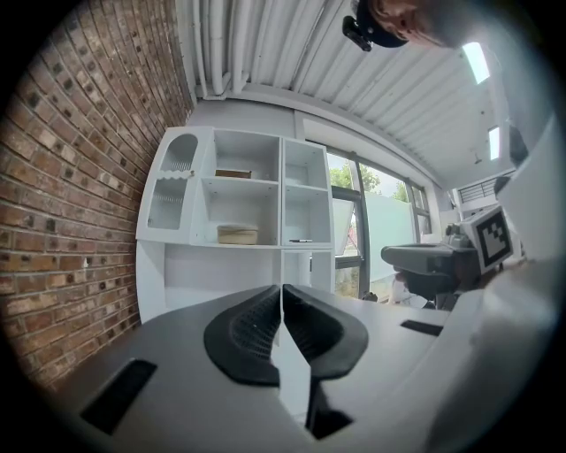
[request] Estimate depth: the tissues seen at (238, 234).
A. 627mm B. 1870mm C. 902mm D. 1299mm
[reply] A. 627mm
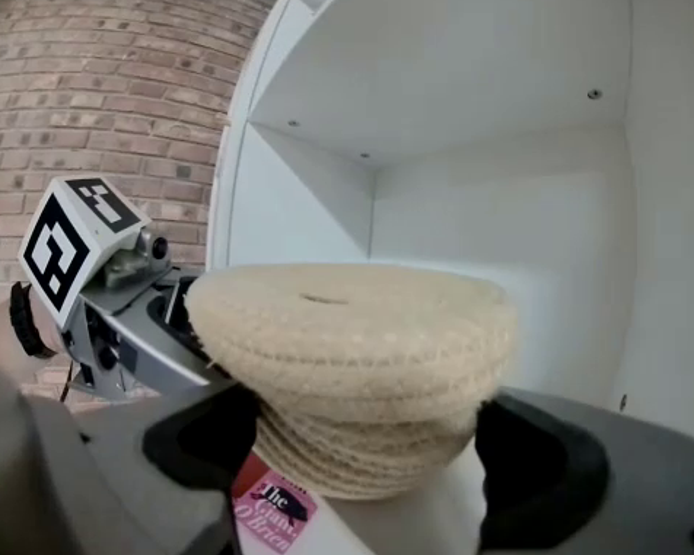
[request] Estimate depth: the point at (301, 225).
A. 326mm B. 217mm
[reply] A. 326mm
